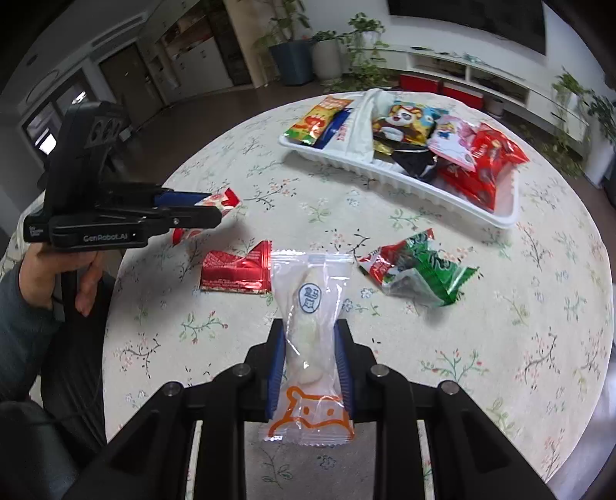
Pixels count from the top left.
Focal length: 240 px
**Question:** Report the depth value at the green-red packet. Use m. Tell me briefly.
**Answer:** Maybe 0.137 meters.

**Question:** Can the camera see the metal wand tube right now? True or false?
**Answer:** False.

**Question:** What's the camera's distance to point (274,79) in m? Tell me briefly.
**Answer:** About 2.140 meters from the camera.

